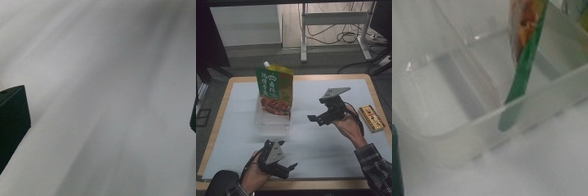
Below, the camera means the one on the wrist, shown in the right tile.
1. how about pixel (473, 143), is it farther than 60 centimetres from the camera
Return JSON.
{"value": false}
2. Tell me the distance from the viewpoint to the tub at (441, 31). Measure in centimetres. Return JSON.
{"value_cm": 32.0}
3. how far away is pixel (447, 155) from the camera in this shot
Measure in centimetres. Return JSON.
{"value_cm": 23.0}
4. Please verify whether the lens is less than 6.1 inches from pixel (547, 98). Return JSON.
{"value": false}
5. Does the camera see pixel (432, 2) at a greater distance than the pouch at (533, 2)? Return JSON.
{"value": true}
